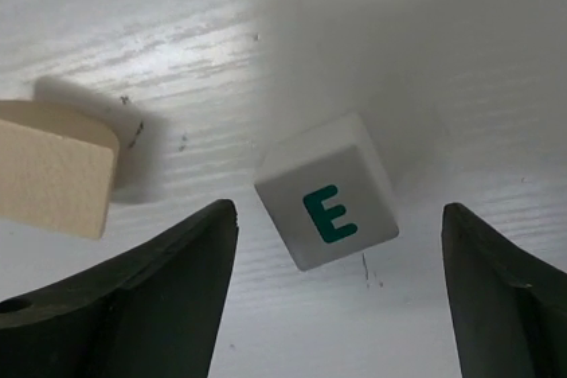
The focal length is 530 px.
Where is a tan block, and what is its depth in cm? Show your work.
Position in the image: (32, 163)
Edges: (16, 221), (40, 103)
Apparent size = sqrt((40 - 16)^2 + (221 - 103)^2) = 120 px
Real size ≈ 3.5 cm
Distance = focal length * real size / apparent size = 530 * 3.5 / 120 = 15.5 cm
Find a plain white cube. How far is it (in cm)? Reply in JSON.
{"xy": [323, 183], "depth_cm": 13.2}
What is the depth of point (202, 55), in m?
0.154
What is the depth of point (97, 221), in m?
0.149
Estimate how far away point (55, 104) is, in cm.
15.9
